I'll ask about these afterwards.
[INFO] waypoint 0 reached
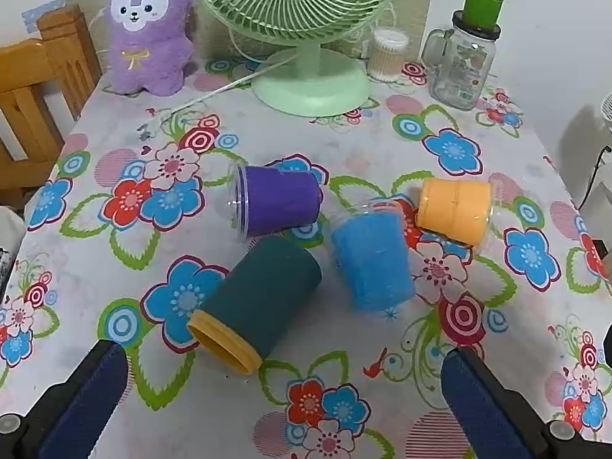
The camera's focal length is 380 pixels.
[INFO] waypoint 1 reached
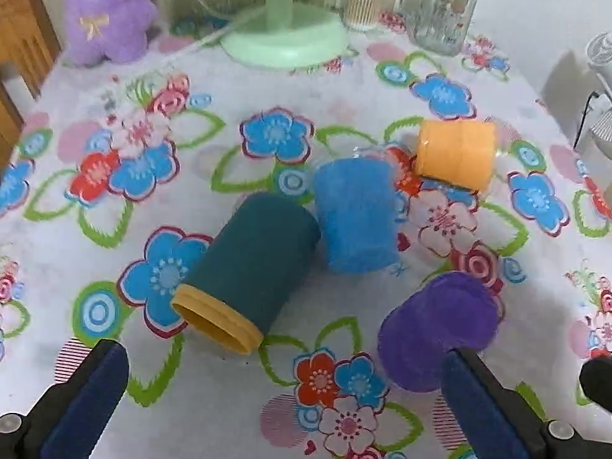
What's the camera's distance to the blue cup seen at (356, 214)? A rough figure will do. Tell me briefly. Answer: It's roughly 26 centimetres from the lens.
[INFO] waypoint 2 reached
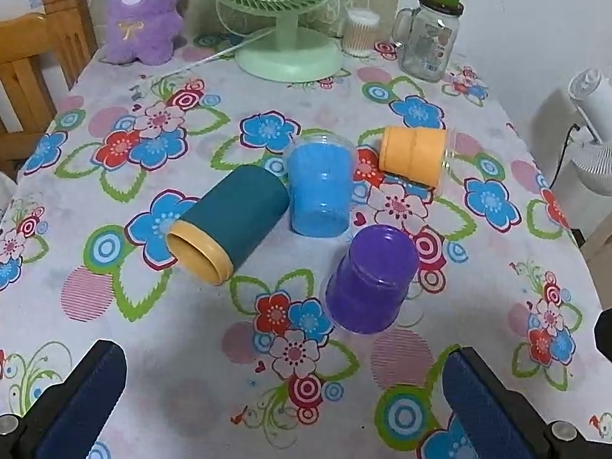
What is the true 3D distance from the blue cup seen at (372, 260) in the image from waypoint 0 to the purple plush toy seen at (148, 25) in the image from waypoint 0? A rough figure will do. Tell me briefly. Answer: Around 43 centimetres, point to point.
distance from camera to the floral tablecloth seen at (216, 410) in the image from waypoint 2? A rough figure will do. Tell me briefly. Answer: That's 27 centimetres.
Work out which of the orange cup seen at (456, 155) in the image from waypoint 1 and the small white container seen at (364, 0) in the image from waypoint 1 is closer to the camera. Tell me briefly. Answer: Closer: the orange cup
